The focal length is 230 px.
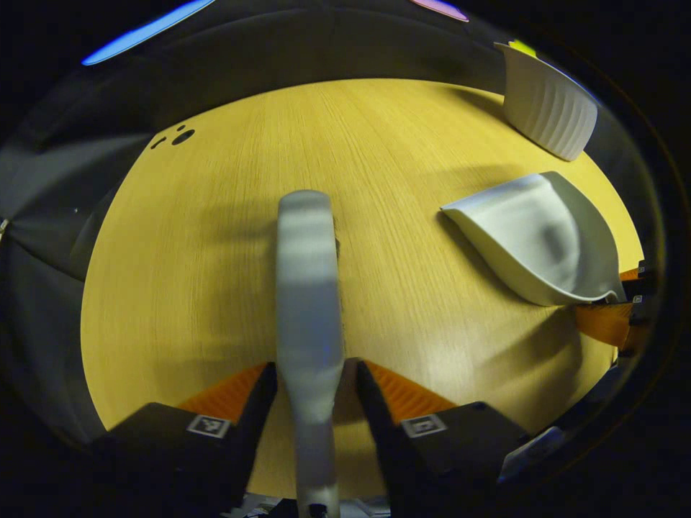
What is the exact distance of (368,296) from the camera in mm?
184

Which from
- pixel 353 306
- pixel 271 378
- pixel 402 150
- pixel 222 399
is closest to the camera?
pixel 222 399

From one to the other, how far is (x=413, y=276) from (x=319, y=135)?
24.6cm

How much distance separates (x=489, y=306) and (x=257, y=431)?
7.85 inches

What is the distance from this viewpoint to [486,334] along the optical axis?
162mm

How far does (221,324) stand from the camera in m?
0.174

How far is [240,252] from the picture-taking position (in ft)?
0.671

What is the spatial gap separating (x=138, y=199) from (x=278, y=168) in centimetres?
26.5

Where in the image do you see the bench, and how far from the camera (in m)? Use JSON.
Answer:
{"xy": [196, 273], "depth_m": 0.196}

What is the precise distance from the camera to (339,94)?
343 millimetres

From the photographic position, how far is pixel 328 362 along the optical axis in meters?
0.114

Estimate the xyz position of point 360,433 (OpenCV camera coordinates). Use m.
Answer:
(0.018, 0.150, 0.128)

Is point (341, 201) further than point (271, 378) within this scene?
Yes

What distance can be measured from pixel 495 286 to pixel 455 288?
4.5 centimetres

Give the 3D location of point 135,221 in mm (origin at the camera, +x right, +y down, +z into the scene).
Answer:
(-313, -68, 236)

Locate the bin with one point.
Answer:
(548,108)

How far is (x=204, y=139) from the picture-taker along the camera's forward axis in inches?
12.19

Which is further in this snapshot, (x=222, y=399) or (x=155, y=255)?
(x=155, y=255)

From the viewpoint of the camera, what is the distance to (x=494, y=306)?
17.2 centimetres

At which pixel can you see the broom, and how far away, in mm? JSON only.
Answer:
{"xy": [305, 288], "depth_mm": 132}
